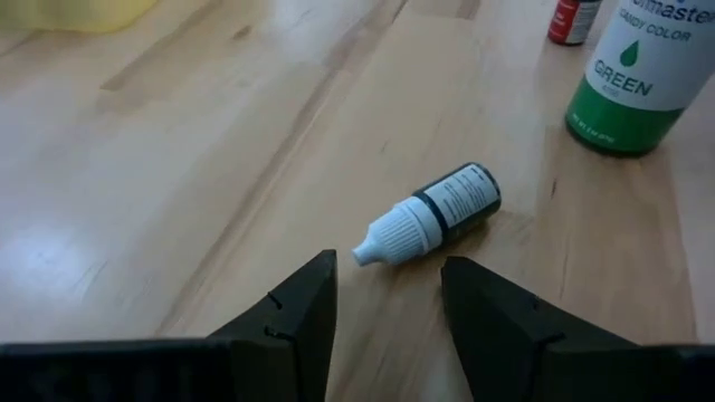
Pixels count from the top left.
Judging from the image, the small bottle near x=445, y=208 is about 5 centimetres long.
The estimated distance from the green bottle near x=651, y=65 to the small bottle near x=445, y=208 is 8 centimetres.
